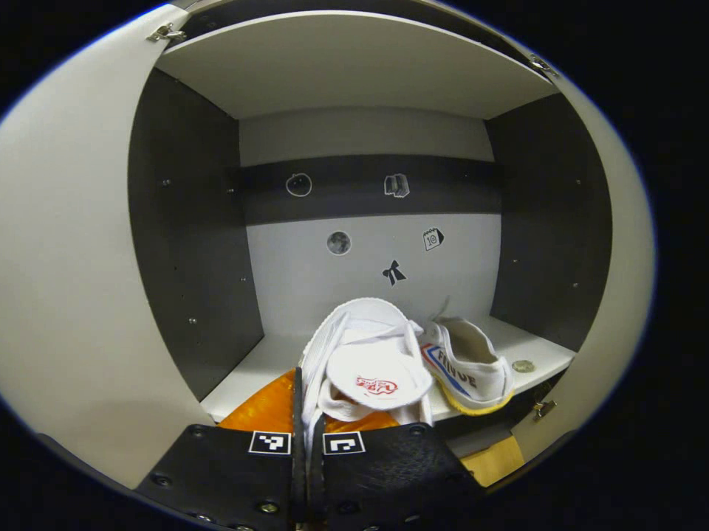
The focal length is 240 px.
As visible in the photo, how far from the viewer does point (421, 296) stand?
0.411m

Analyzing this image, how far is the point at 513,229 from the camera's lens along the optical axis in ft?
1.150

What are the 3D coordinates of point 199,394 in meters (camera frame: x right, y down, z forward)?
(-0.152, 0.152, 0.168)

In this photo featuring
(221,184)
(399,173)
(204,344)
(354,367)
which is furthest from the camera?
(399,173)

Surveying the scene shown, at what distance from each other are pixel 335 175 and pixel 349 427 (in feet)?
1.150

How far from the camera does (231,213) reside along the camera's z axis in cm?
29.6

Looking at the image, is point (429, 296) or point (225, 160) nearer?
point (225, 160)

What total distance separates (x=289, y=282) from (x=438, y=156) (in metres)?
0.351

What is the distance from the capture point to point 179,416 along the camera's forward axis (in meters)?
0.112

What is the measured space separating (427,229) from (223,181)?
322 mm

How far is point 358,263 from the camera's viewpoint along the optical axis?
382 millimetres

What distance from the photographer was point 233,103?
23.4 centimetres

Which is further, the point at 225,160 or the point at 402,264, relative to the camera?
the point at 402,264

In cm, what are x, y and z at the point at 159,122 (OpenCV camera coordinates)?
(-16.3, -15.0, 11.5)

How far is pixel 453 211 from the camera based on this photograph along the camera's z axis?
372 millimetres

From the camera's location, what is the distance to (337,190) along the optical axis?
34.5cm

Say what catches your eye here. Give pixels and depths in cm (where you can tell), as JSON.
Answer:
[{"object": "small round disc", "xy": [523, 366]}, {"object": "white shoe", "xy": [371, 361], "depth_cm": 12.7}]

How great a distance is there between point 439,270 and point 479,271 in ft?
0.299
